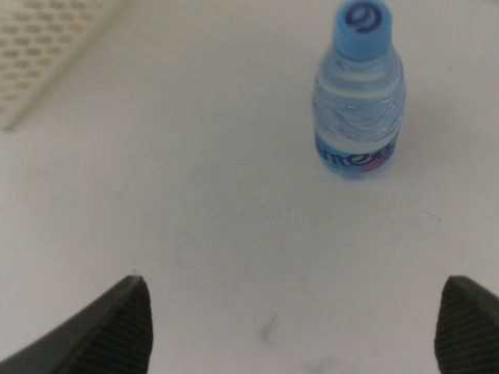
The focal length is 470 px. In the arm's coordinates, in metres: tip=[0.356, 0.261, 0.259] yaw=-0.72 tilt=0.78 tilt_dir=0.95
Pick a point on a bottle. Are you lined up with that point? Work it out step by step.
Bottle: pixel (359, 99)
Going straight down, the gripper lands: below the picture
Gap right in the picture: about 0.037 m
Gap up in the picture: about 0.149 m
Picture right, in the arm's axes = (cos(yaw), sin(yaw)) = (cos(-0.72), sin(-0.72)) = (0.752, -0.659)
Picture up, in the arm's axes = (-sin(yaw), cos(yaw)) = (0.659, 0.752)
Move = gap right * picture right + gap up * picture up = 0.037 * (0.752, -0.659) + 0.149 * (0.659, 0.752) = (0.126, 0.088) m
Target = tip + move = (0.356, 0.261) + (0.126, 0.088) = (0.482, 0.349) m
Length of the move = sqrt(0.126^2 + 0.088^2) = 0.154 m
Lined up (within 0.02 m)? 0.154 >= 0.02, so no
